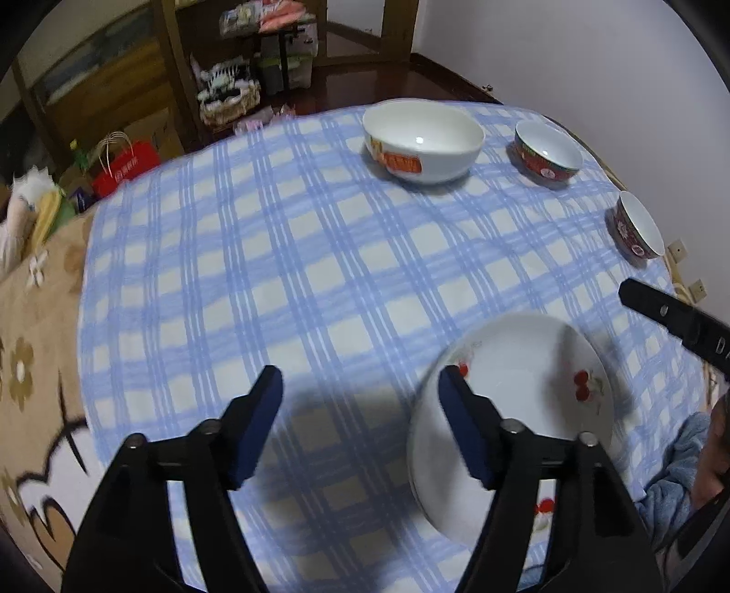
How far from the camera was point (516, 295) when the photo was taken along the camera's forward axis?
0.23m

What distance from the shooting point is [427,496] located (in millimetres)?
147

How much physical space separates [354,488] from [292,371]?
0.333 ft

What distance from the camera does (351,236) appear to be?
9.91 inches

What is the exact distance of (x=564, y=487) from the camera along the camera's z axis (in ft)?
0.17

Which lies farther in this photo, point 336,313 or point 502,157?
point 502,157

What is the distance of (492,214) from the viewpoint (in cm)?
27.2

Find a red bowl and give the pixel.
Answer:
(548, 153)

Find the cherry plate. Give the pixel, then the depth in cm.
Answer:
(525, 411), 19.4 cm

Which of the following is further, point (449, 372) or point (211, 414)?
point (211, 414)

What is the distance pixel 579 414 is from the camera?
0.18 m

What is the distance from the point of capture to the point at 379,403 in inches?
7.73

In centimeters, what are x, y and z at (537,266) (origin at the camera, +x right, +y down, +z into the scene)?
(18.1, -3.2, 24.8)

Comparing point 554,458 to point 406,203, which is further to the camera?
point 406,203

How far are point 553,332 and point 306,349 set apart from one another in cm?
20.2

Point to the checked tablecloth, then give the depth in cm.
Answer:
(297, 274), 23.8 cm

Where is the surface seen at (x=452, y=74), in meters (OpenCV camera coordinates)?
(0.600, -1.471, 1.355)

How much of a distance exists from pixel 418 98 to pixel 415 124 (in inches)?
54.69

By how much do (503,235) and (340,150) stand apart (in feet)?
0.69

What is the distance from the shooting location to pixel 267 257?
0.25m

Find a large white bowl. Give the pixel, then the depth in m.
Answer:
[423, 139], 0.305 m
